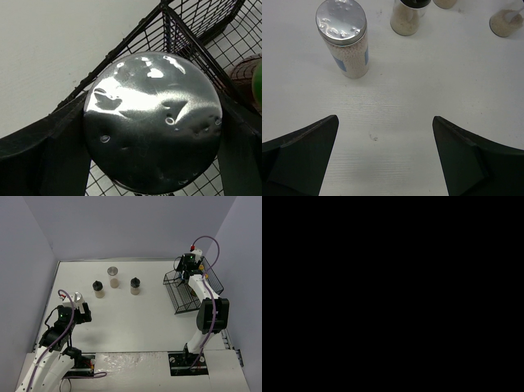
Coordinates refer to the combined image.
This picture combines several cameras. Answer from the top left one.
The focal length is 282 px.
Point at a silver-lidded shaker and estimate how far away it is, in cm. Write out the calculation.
Pixel: (153, 123)
Edge pixels: (146, 194), (158, 51)
Apparent size = √((158 - 146)² + (194 - 51)²) = 144 px
Physical size ≈ 5.6 cm
Distance from the camera = focal length × physical size / apparent size = 282 × 5.6 / 144 = 11.0 cm
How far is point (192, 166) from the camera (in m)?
0.108
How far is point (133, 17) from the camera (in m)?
0.339
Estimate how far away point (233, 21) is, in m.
0.333
